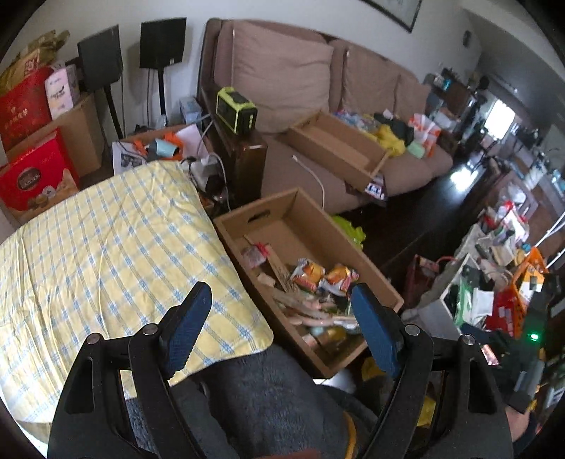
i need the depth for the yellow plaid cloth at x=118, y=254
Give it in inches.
10.3 inches.

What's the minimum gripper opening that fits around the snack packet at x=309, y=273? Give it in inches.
2.4 inches.

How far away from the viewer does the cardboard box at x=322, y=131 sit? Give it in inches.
36.2 inches.

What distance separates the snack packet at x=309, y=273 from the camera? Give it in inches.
18.5 inches.

